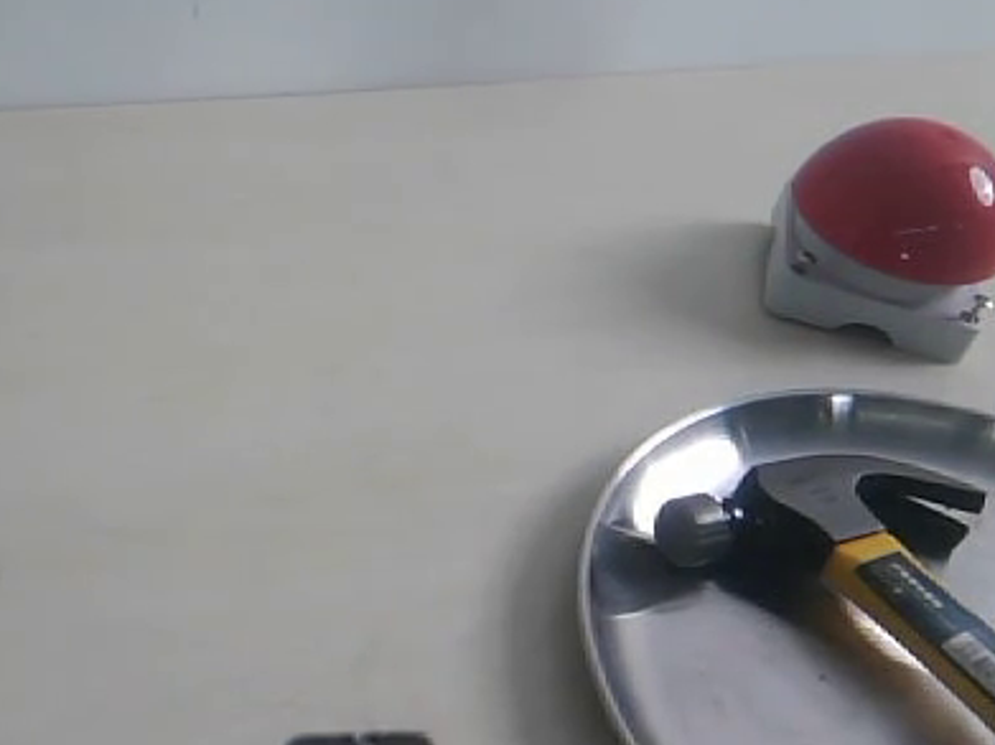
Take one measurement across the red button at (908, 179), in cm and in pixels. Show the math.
Real span ≈ 6.5 cm
Opposite edges: (893, 272), (918, 121)
Span in pixels = √((918 − 893)² + (272 − 121)²) = 153 px
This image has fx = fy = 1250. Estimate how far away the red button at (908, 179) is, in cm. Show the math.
Distance from the camera = focal length × real span ÷ span in pixels = 1250 × 6.5 ÷ 153 = 53.1 cm
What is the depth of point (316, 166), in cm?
58.2
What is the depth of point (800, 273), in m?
0.534
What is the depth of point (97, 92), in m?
0.597
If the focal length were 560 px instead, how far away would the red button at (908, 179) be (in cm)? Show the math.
Distance from the camera = focal length × real span ÷ span in pixels = 560 × 6.5 ÷ 153 = 23.8 cm
